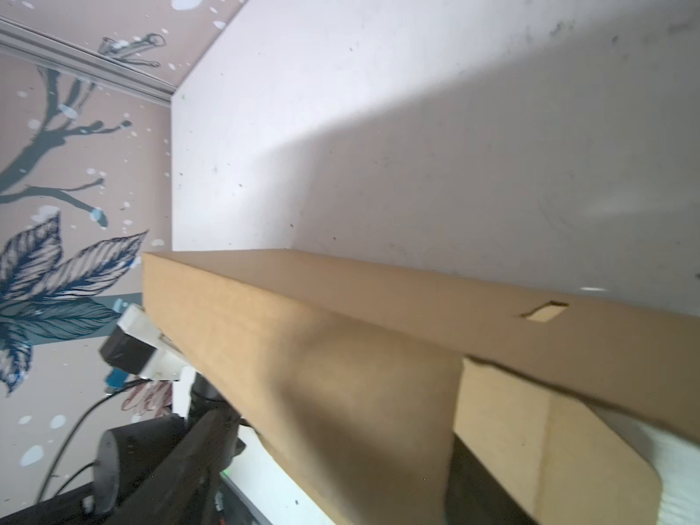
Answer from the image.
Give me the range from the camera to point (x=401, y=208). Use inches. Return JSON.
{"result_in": 10.4}
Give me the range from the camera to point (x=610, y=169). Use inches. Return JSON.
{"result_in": 7.1}
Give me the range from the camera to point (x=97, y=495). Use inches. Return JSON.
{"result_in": 9.6}
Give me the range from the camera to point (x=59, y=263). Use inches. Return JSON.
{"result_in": 21.5}
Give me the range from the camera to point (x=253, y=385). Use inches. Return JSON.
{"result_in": 4.8}
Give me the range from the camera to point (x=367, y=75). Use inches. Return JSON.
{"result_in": 11.3}
